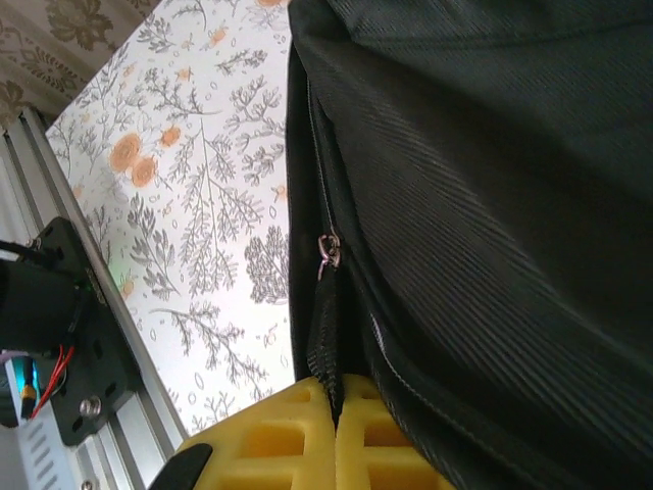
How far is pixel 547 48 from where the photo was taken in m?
0.15

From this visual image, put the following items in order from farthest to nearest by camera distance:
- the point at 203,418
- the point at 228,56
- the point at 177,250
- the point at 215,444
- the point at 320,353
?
the point at 228,56
the point at 177,250
the point at 203,418
the point at 320,353
the point at 215,444

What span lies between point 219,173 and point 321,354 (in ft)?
0.81

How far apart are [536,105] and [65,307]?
32.2 cm

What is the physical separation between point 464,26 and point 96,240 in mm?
329

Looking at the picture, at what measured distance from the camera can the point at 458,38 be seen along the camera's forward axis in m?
0.15

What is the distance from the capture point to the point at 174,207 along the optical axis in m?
0.32

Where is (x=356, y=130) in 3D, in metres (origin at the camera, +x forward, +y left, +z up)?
(0.134, -0.009, 0.038)

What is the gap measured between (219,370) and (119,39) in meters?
0.46

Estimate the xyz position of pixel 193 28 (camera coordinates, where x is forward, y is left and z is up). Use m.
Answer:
(0.388, 0.134, 0.213)

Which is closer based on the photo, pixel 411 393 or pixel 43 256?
pixel 411 393

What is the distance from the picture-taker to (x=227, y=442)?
0.06 meters

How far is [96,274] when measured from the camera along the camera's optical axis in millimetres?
331

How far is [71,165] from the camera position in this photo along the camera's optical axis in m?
0.40

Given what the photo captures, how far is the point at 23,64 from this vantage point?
18.02 inches

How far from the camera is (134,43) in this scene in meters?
0.43

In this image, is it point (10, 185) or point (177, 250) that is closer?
point (177, 250)
